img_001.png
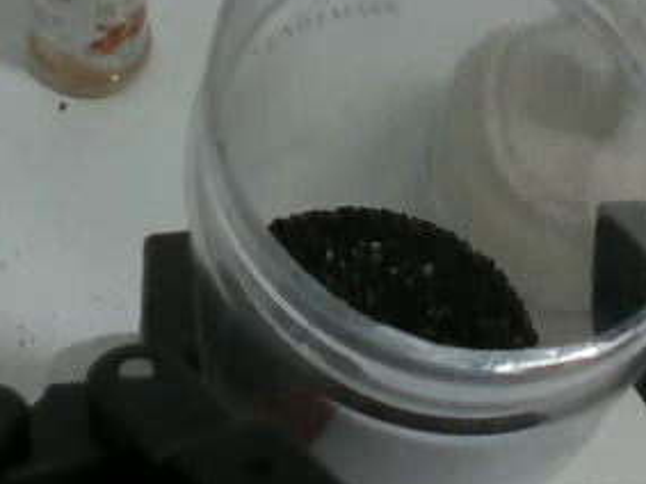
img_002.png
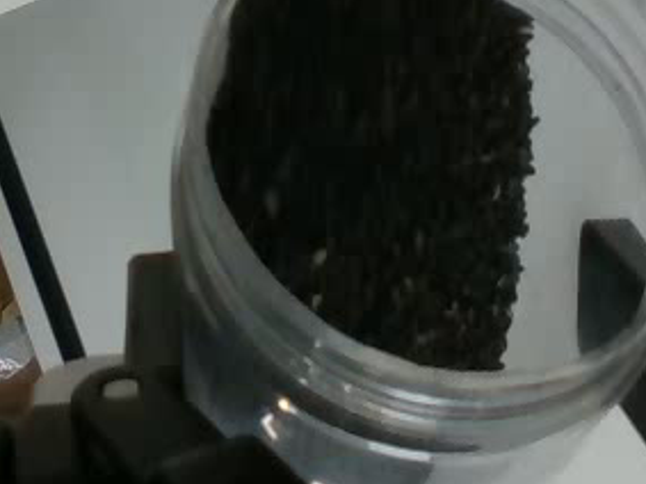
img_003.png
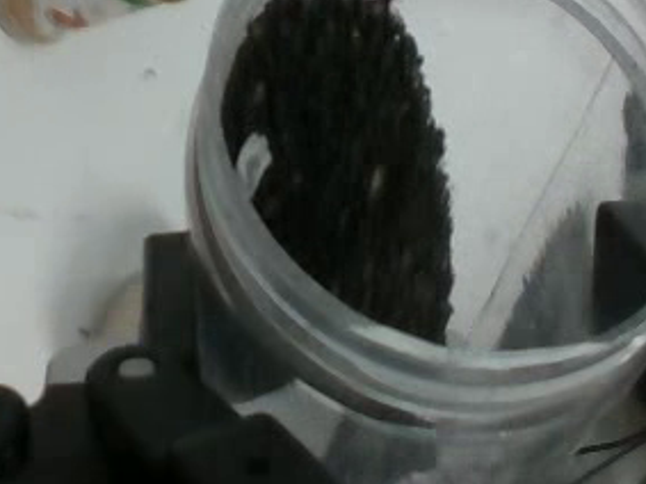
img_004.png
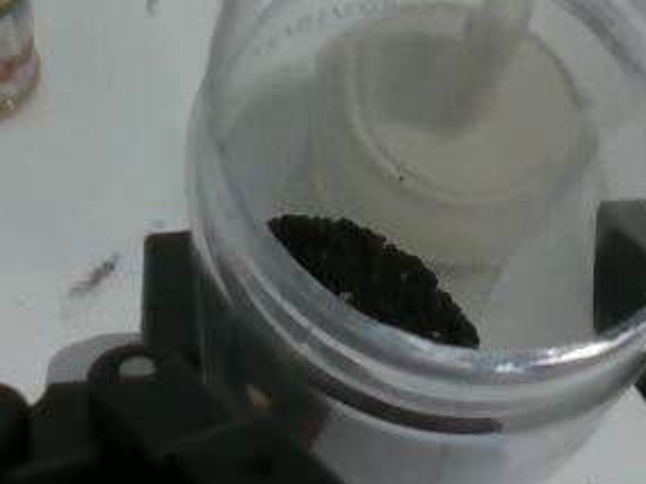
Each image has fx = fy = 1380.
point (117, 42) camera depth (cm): 47
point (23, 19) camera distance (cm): 42
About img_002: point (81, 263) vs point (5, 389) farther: point (5, 389)
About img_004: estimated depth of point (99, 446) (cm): 14
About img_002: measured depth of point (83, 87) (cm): 111
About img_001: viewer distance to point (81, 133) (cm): 41
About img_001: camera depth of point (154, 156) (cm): 41
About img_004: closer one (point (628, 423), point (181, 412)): point (181, 412)
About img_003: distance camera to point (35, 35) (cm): 49
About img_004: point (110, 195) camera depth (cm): 45
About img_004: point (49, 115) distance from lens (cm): 46
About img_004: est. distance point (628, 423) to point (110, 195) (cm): 18
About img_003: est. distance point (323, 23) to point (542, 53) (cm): 3
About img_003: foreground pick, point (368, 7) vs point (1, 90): point (368, 7)
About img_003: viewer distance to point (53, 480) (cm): 14
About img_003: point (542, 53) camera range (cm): 20
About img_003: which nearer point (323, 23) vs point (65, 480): point (65, 480)
